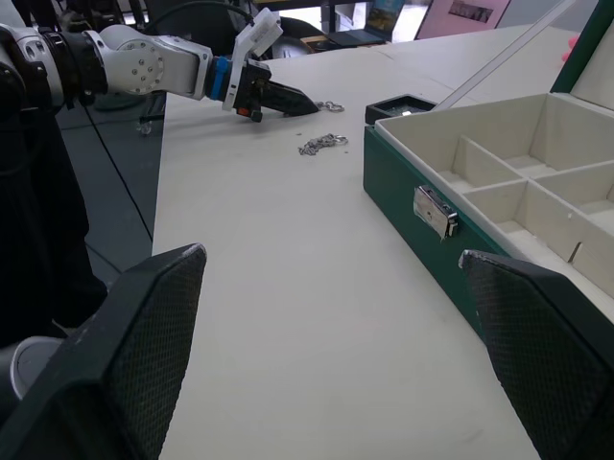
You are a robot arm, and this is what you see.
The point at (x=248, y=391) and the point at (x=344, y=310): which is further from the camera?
point at (x=344, y=310)
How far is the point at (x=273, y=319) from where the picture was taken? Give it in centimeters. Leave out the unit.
21.5
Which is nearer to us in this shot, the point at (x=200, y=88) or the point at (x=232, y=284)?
point at (x=232, y=284)
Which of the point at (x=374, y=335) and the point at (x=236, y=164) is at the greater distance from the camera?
point at (x=236, y=164)
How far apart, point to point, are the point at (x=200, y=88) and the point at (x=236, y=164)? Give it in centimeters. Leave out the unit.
12.0
